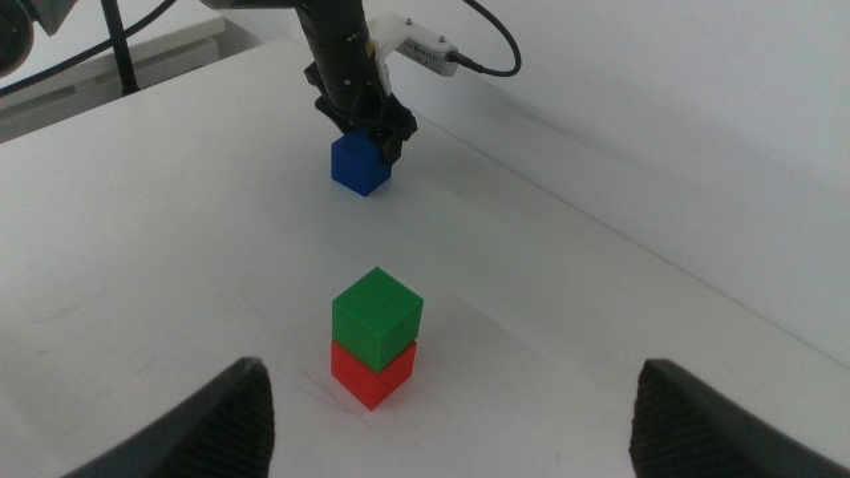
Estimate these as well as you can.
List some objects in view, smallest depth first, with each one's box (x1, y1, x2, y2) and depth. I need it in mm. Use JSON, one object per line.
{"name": "green cube", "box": [332, 267, 424, 373], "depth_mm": 442}
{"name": "red cube", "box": [331, 341, 417, 410], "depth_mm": 491}

